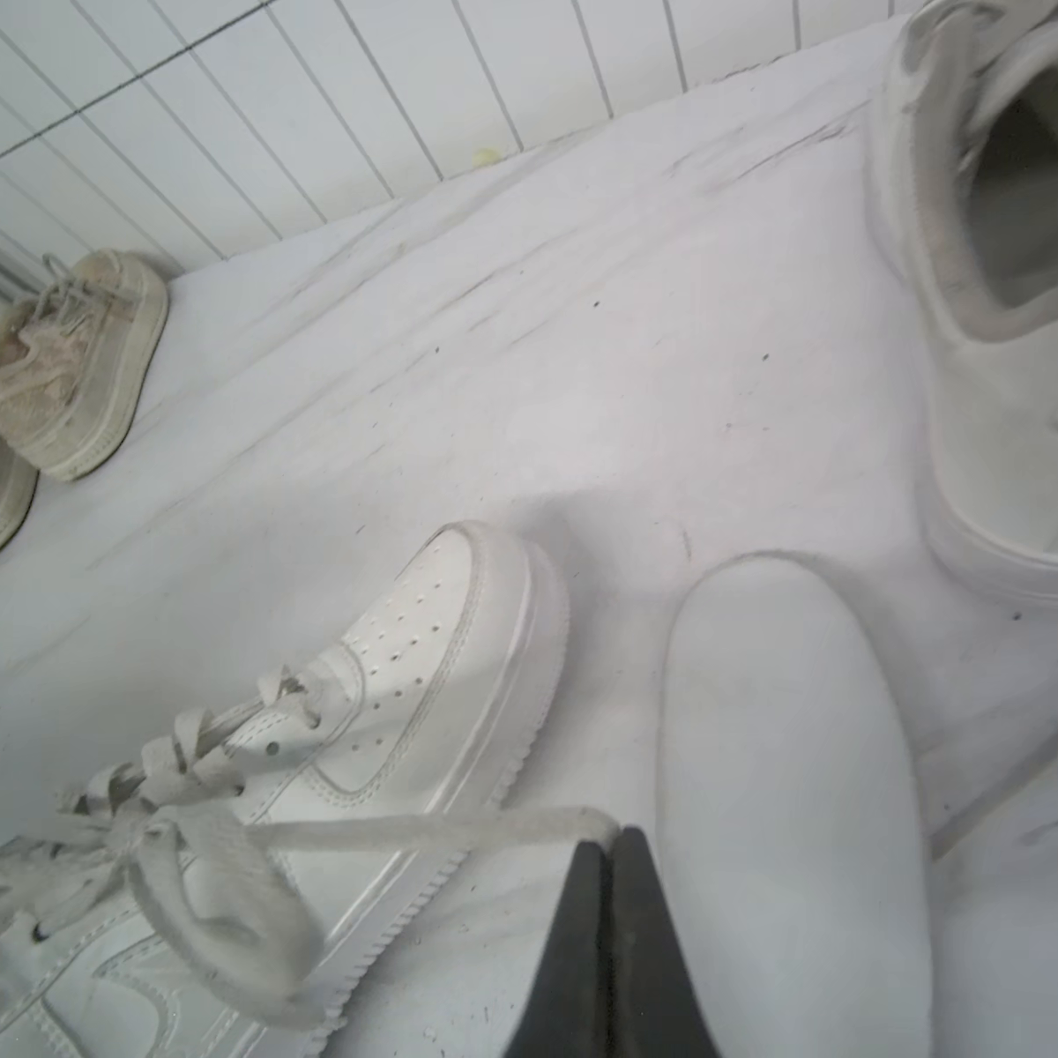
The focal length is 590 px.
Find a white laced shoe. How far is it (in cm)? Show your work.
Position in the image: (178, 927)
Endpoints: (177, 718), (347, 995)
Size in pixels = sqrt((347 - 177)**2 + (995 - 718)**2) = 325 px
Actual size ~ 10.1 cm
Depth = focal length * actual size / size in pixels = 590 * 10.1 / 325 = 18.3 cm
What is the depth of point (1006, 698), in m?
0.193
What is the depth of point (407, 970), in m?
0.221
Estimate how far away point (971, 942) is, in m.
0.170
